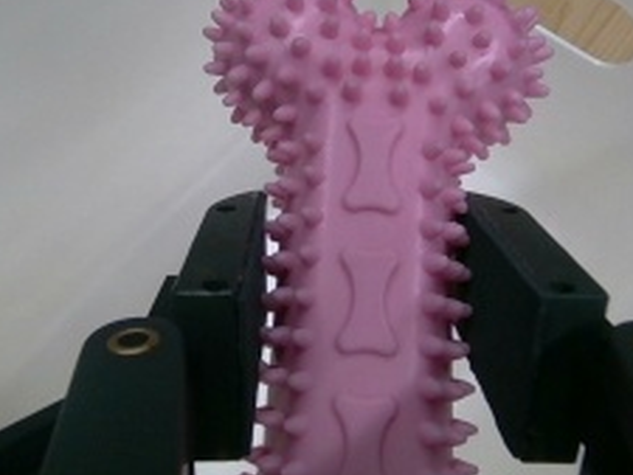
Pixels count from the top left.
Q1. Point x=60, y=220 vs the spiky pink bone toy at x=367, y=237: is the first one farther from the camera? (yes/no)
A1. yes

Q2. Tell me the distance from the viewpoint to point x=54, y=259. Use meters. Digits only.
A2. 0.243

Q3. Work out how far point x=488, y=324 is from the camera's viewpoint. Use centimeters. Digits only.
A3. 8.4

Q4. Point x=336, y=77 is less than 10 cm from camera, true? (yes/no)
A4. yes

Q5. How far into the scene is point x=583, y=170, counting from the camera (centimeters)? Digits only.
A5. 24.1

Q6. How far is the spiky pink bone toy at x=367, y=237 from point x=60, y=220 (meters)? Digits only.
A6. 0.186

